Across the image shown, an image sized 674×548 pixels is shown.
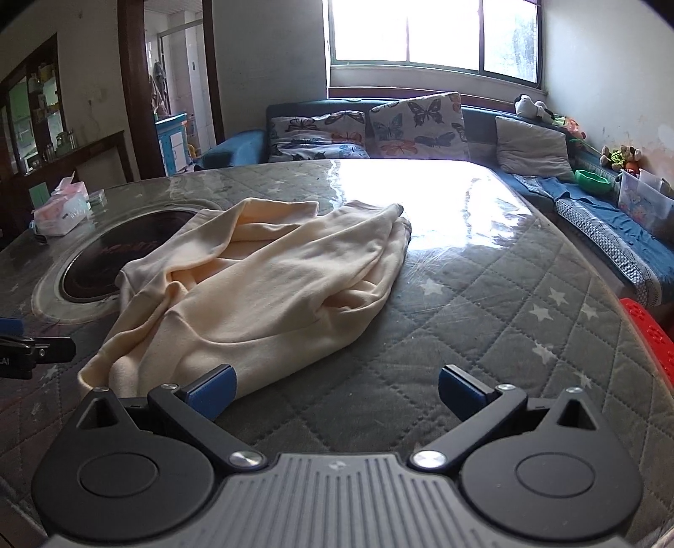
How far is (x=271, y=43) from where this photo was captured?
1.584 m

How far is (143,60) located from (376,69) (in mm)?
1993

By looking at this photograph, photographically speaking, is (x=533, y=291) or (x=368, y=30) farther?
(x=368, y=30)

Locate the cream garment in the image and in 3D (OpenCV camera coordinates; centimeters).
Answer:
(261, 287), at (-5.9, -0.4, 24.0)

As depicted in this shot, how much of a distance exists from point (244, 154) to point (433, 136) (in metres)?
1.147

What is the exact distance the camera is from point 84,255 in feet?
1.198

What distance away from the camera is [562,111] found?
6.208 feet

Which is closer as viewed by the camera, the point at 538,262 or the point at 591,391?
the point at 591,391

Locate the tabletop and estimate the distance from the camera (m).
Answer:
(484, 304), 0.244 m

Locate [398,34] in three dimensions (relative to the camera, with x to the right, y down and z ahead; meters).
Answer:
(0.540, -2.267, 2.023)

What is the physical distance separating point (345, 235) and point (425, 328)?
128mm

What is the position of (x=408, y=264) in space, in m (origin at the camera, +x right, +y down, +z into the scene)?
(0.069, -0.027, 0.295)

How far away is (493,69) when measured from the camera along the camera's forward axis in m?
2.102

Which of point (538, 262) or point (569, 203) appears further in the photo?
point (569, 203)

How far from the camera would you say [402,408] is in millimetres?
173

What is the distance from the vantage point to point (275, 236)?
0.320 meters

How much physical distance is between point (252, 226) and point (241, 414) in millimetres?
210

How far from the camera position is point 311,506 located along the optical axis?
45 millimetres

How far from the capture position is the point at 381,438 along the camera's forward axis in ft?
0.521
